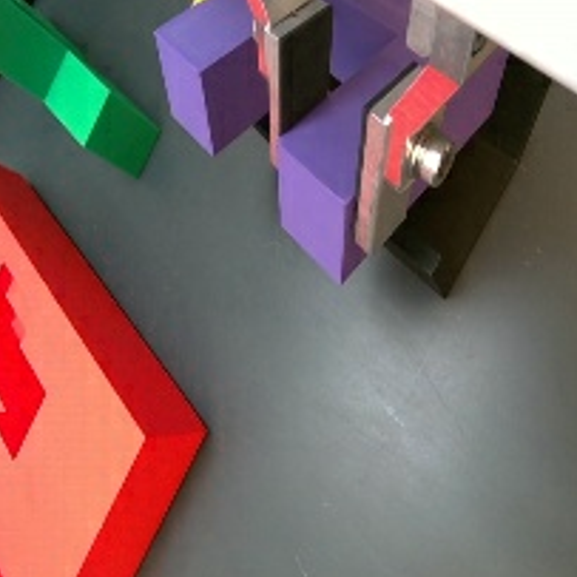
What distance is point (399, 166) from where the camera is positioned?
11.8 centimetres

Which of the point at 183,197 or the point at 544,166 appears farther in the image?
the point at 183,197

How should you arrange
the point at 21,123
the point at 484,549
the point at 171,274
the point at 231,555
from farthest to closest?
the point at 21,123, the point at 171,274, the point at 231,555, the point at 484,549

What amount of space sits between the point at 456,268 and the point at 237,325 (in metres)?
0.122

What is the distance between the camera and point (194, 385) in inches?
10.42

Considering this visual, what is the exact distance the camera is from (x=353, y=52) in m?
0.200

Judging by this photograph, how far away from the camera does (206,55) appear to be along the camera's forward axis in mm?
179

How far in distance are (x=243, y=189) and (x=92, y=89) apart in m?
0.102

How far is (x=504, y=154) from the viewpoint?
0.200 meters

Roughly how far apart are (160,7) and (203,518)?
0.262 m

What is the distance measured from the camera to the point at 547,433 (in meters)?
0.186

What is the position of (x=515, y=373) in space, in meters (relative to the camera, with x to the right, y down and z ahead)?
(0.101, 0.028, 0.194)

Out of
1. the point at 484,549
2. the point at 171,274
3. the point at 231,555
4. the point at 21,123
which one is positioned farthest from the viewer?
the point at 21,123

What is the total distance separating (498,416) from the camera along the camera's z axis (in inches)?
7.66

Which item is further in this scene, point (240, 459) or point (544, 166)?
point (240, 459)

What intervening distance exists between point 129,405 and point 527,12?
0.205 meters

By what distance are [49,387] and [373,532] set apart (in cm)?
17.5

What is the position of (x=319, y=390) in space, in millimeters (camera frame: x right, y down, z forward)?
(16, 40, 232)

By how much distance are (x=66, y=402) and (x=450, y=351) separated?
192mm

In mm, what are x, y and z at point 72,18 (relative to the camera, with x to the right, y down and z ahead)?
(-175, -164, 361)

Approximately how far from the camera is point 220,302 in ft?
0.868

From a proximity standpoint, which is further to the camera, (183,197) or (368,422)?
(183,197)

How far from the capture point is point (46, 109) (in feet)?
1.179
